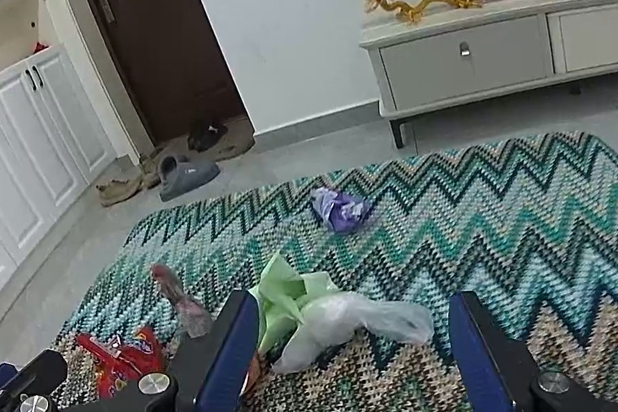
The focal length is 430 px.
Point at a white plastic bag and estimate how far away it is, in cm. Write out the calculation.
Position in the image: (331, 317)
Edge pixels: (291, 337), (426, 307)
Size in the image = √((426 − 291)² + (337 − 307)²) = 138 px
Physical size ≈ 9.0 cm
Depth = focal length × physical size ÷ size in the image = 430 × 9.0 ÷ 138 = 28.0 cm
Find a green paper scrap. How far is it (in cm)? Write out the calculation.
Position in the image: (281, 292)
Edge pixels: (260, 275), (301, 321)
Size in the image = √((301 − 260)² + (321 − 275)²) = 62 px
Physical size ≈ 4.3 cm
Depth = focal length × physical size ÷ size in the image = 430 × 4.3 ÷ 62 = 29.8 cm
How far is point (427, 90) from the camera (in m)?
1.413
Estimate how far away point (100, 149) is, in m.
2.297
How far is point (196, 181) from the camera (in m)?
1.821
